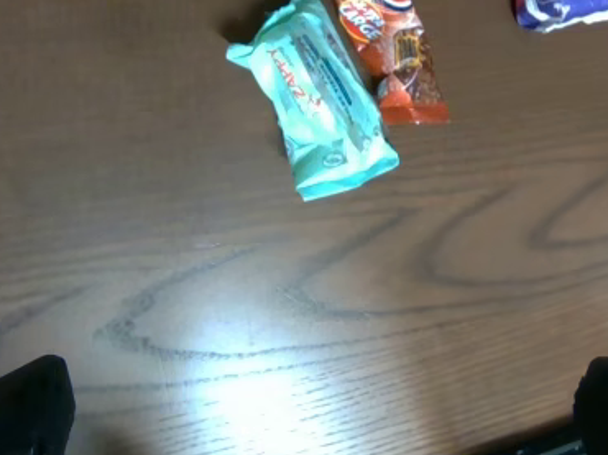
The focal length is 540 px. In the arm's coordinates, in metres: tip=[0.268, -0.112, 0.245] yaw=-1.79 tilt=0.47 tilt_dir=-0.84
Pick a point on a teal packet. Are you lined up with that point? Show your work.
Teal packet: pixel (340, 153)
Where the gripper would land: (205, 218)
Error right in the image: about 0.075 m
Error up in the image: about 0.042 m
Image right, in the arm's axes = (cos(yaw), sin(yaw)) = (cos(-1.79), sin(-1.79)) = (-0.217, -0.976)
Image up, in the arm's axes = (-sin(yaw), cos(yaw)) = (0.976, -0.217)
Move = error right * image right + error up * image up = 0.075 * (-0.217, -0.976) + 0.042 * (0.976, -0.217) = (0.025, -0.082) m
Goal = tip + move = (0.268, -0.112) + (0.025, -0.082) = (0.293, -0.194) m
Length of the move = sqrt(0.025^2 + (-0.082)^2) = 0.086 m
Lined up (within 0.02 m)? 0.086 >= 0.02, so no
